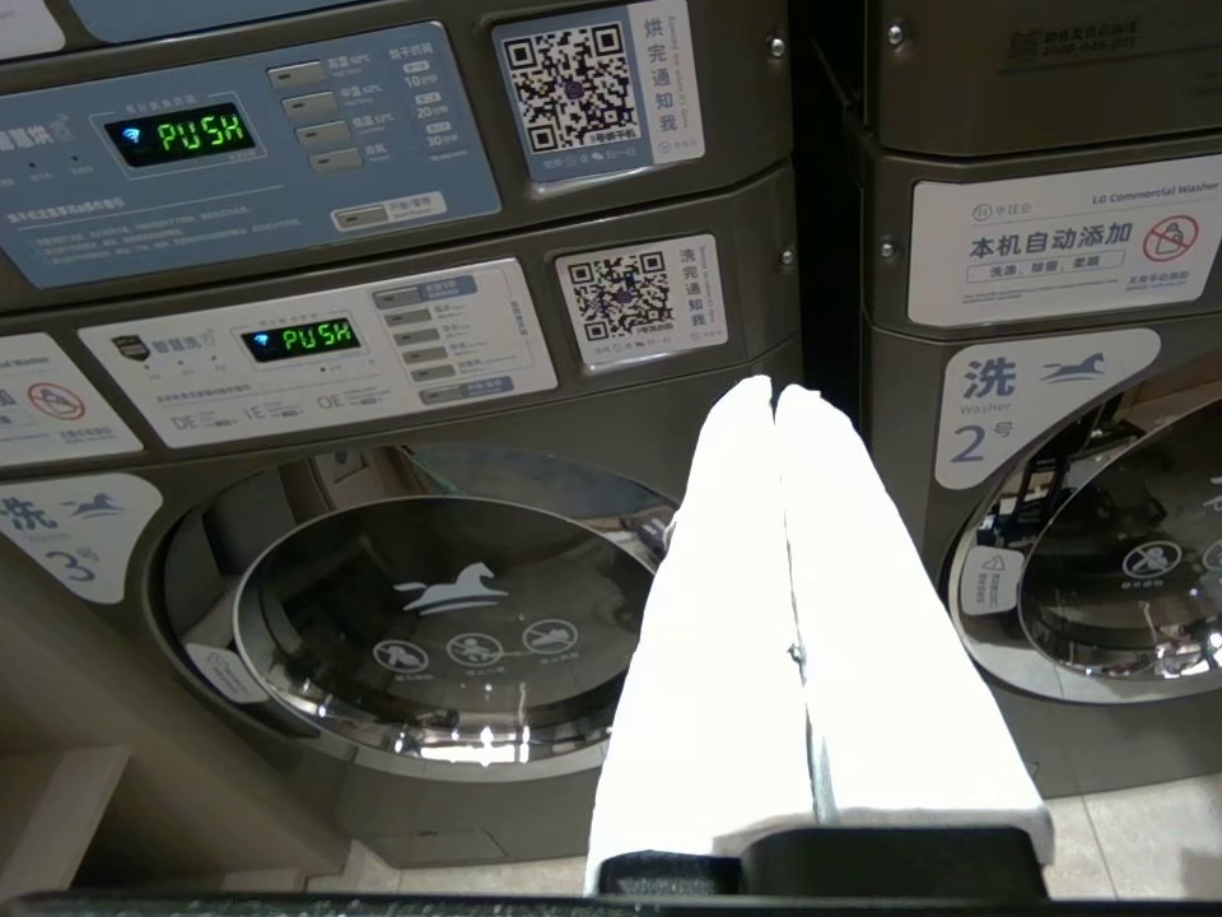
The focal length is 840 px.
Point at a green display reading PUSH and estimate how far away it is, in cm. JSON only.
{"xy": [274, 345], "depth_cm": 52.5}
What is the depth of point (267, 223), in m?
0.464
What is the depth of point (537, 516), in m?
0.693
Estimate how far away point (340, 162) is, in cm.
44.3
